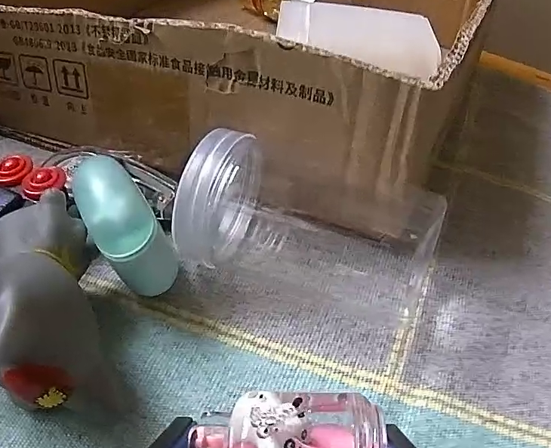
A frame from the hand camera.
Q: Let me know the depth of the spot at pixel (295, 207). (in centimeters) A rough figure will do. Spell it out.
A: twenty-four centimetres
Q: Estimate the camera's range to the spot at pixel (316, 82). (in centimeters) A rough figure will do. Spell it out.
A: twenty centimetres
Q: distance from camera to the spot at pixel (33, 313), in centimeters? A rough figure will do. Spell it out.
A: fourteen centimetres
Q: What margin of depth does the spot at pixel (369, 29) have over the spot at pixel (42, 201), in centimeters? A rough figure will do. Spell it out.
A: nine centimetres
